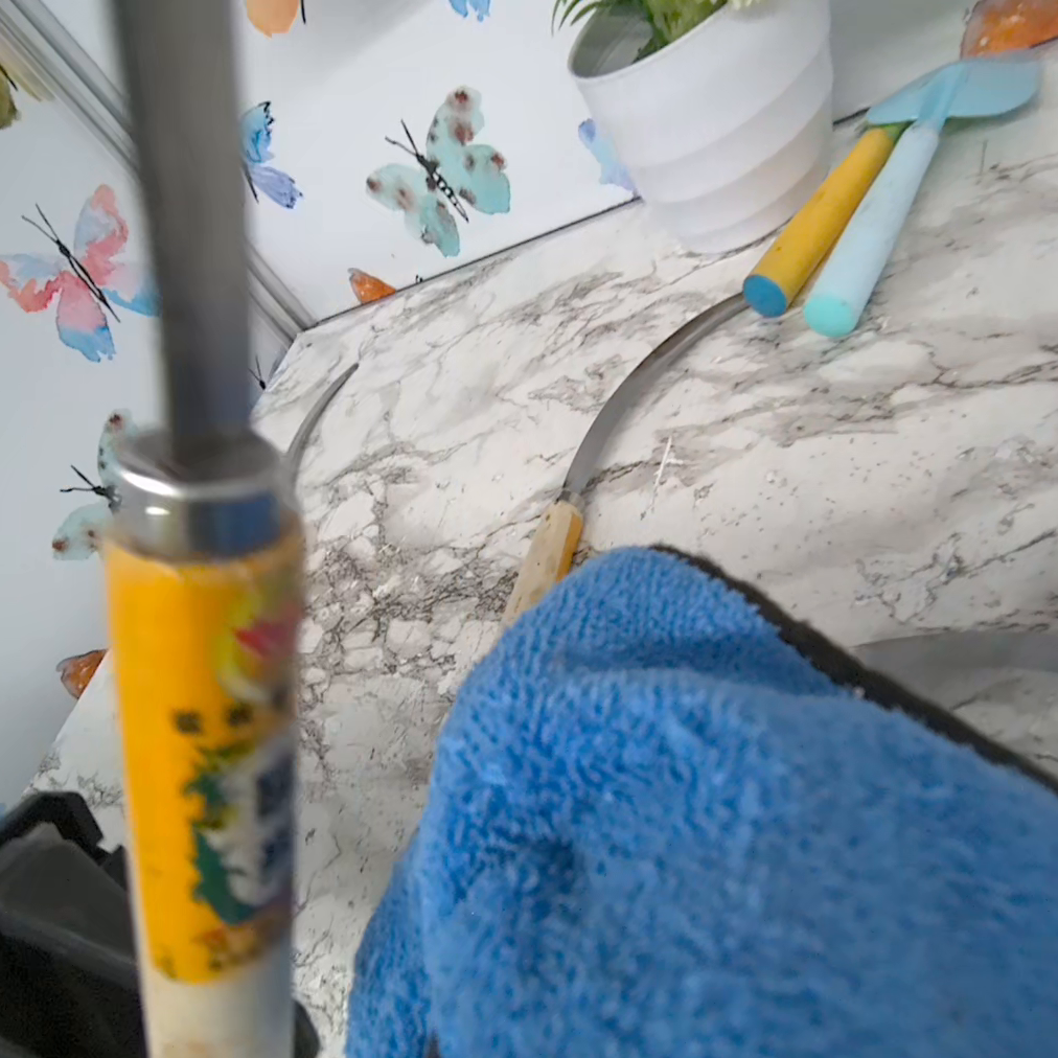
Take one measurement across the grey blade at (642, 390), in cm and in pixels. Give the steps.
True span ≈ 12.6 cm
Edge pixels: (565, 480), (721, 300)
Apparent span = sqrt((721 - 565)^2 + (480 - 300)^2) = 238 px
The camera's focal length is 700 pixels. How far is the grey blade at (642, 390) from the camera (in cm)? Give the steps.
Depth = focal length * true span / apparent span = 700 * 12.6 / 238 = 37.1 cm
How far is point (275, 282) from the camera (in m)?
0.762
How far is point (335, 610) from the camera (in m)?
0.460
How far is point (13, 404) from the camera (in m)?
0.620
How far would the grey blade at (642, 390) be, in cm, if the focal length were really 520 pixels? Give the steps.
Depth = focal length * true span / apparent span = 520 * 12.6 / 238 = 27.5 cm
